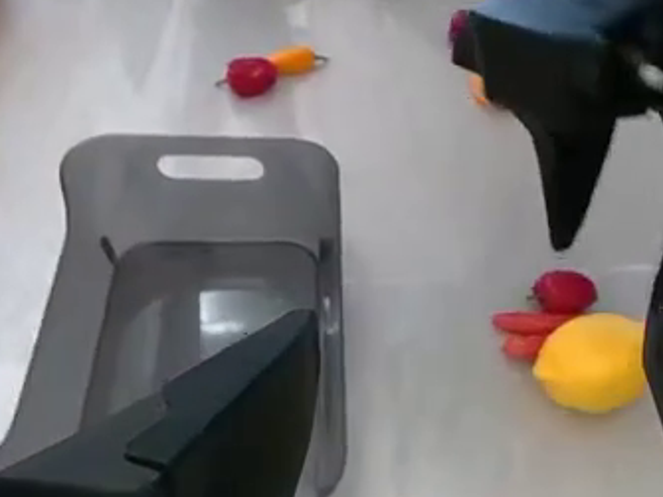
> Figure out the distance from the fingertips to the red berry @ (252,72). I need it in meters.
0.407 meters.
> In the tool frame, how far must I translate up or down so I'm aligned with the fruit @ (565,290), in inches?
4.1 inches down.
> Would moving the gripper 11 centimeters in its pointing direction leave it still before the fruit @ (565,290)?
Yes.
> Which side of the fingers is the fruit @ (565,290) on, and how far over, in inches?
2.8 inches right.
